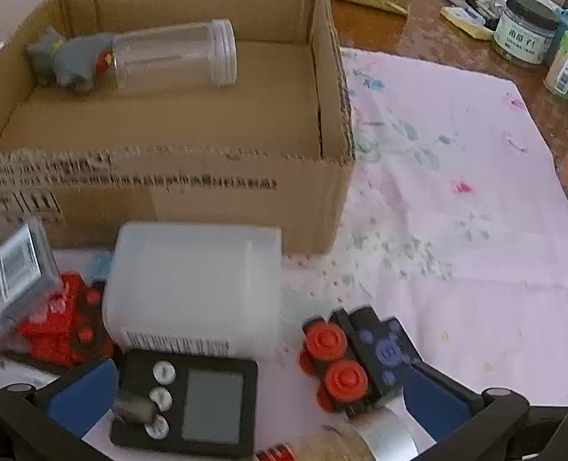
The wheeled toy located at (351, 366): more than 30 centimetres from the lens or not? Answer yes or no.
no
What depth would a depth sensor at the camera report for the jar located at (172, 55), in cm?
Estimated at 30.4 centimetres.
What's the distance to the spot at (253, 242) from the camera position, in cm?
21.8 centimetres or so.
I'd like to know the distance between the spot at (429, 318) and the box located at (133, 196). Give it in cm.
They're about 17.7 centimetres apart.
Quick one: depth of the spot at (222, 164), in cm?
It's 20.1 centimetres away.
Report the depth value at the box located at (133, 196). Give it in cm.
About 21.4 centimetres from the camera.
